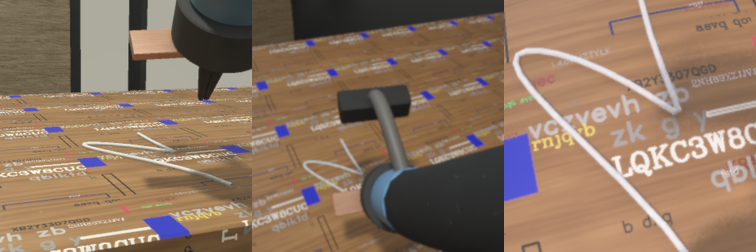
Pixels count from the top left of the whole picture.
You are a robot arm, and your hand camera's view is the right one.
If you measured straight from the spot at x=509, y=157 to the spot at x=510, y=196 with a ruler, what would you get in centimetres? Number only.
2.0

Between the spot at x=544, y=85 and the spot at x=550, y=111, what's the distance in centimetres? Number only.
1.8

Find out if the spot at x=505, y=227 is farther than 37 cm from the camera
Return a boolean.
False

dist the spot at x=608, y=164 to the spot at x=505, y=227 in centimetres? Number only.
5.9

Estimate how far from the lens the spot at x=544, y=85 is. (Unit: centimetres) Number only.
21.4

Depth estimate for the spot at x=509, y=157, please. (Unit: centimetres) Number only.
20.0

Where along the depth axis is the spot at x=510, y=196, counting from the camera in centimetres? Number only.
19.2

